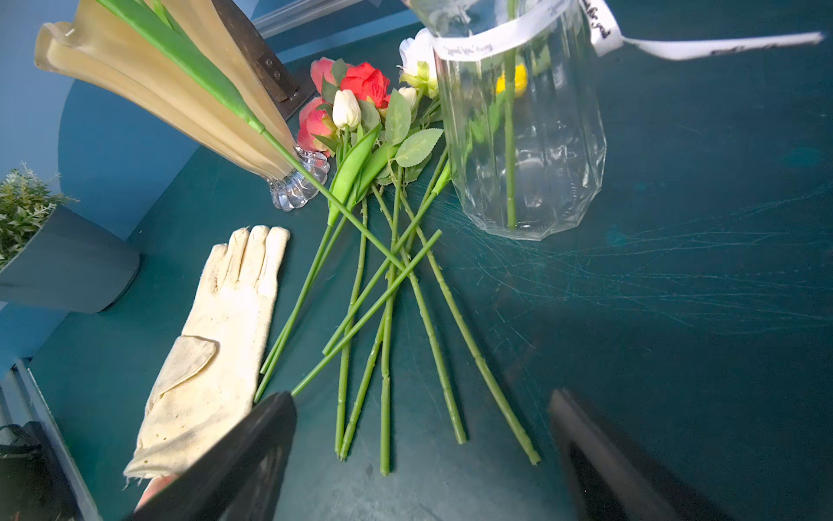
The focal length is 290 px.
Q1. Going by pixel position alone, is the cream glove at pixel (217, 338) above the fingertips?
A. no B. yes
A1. B.

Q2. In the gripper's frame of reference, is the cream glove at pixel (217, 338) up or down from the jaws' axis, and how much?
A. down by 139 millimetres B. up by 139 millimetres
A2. A.

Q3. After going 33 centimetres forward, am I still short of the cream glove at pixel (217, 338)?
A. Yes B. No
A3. B.

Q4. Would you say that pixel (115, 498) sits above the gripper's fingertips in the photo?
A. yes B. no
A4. B.

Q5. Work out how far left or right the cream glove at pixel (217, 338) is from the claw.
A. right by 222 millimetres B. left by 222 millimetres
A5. B.

